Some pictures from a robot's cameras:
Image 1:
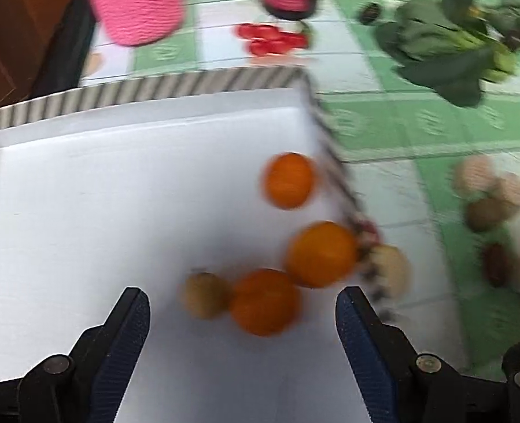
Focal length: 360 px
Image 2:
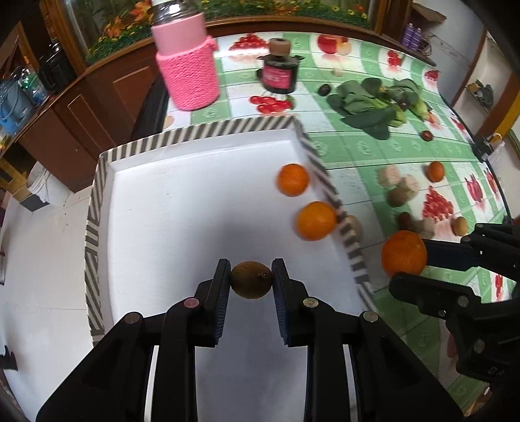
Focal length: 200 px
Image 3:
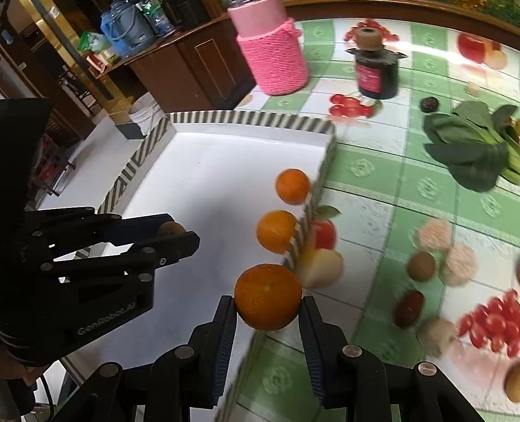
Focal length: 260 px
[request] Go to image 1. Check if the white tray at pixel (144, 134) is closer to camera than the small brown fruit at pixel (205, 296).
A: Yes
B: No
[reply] B
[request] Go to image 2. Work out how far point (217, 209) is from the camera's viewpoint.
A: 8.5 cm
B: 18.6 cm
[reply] B
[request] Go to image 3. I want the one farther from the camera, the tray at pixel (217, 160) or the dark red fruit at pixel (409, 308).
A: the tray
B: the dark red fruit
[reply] A
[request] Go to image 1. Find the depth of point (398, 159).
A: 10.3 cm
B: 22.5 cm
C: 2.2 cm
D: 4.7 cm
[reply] B
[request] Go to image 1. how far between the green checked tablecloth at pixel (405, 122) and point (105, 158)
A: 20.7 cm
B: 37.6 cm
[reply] A
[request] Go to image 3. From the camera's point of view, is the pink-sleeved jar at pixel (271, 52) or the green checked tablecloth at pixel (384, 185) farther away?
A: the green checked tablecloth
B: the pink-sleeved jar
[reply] B
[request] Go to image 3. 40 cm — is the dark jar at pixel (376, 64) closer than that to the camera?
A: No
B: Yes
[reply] B
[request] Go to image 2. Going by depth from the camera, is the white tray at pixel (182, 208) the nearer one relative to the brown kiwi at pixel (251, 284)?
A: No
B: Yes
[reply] A
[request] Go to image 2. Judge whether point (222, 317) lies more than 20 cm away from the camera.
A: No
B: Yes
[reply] A
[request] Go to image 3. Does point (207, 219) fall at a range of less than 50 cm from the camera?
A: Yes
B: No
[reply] A
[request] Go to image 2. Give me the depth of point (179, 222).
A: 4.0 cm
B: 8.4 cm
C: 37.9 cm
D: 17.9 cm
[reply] D
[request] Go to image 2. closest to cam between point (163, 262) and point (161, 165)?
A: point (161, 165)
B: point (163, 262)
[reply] B
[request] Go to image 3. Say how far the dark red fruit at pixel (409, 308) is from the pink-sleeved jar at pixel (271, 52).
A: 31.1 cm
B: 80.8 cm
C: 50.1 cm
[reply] A
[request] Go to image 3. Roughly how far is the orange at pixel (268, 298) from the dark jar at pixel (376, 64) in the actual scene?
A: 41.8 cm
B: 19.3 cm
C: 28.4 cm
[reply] C
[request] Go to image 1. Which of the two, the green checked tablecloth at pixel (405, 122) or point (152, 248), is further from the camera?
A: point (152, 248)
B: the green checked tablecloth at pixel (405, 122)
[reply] B
